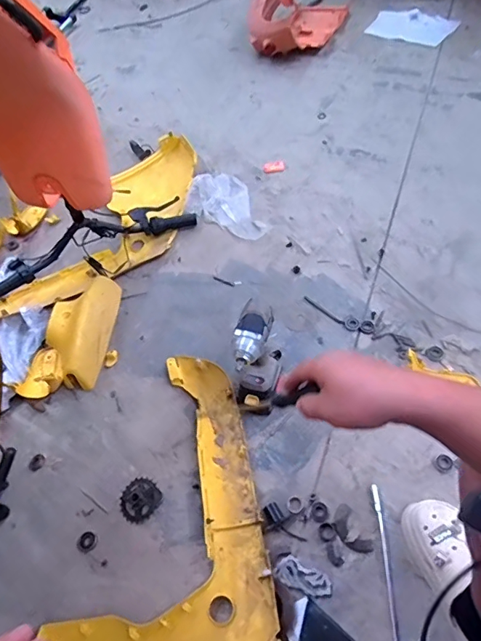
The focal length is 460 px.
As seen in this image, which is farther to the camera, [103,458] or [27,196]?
[27,196]

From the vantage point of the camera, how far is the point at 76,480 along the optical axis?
1.003 meters

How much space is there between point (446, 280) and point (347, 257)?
0.266 meters

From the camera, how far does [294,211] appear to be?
1.433 metres

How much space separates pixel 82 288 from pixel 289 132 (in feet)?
3.117

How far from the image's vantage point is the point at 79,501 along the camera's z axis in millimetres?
975

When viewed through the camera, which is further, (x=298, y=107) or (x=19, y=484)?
(x=298, y=107)

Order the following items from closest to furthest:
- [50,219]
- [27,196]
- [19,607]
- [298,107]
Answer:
[19,607], [27,196], [50,219], [298,107]

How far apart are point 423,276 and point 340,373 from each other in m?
0.911

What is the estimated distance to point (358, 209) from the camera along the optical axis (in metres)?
1.427

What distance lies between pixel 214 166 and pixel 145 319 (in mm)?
703

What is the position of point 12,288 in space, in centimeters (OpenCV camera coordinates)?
(-64.7, -9.0, 131.5)

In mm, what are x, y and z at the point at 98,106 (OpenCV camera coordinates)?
(-634, -956, 2068)

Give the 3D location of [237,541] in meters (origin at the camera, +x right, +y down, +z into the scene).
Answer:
(-0.006, 0.409, 0.859)

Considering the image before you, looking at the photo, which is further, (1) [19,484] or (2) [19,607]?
(1) [19,484]

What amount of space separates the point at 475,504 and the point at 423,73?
205.5 centimetres

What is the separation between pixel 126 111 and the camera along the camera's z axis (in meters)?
2.000

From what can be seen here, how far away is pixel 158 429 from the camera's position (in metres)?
1.045

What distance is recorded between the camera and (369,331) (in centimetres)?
113.3

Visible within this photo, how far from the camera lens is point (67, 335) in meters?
1.127

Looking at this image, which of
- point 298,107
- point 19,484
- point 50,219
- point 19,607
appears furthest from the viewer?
point 298,107

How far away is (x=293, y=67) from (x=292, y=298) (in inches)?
53.88

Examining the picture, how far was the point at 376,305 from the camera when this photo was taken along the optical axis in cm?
118.6
